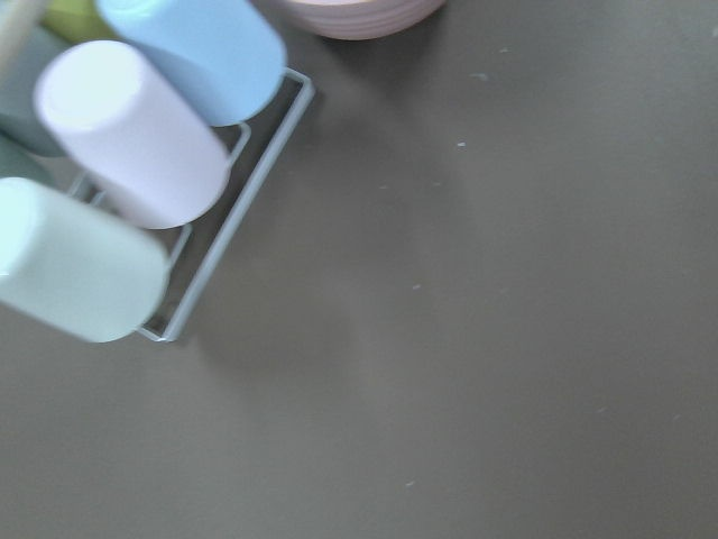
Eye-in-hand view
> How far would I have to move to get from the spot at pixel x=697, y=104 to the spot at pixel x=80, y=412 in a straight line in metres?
0.501 m
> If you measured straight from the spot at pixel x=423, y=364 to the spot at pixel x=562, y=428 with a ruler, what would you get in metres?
0.098 m
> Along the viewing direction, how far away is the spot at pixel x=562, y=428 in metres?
0.341 m
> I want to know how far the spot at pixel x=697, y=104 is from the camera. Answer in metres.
0.362 m
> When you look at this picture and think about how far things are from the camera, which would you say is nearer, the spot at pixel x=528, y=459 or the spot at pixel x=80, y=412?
The spot at pixel x=528, y=459
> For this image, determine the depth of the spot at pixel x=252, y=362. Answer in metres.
0.380 m
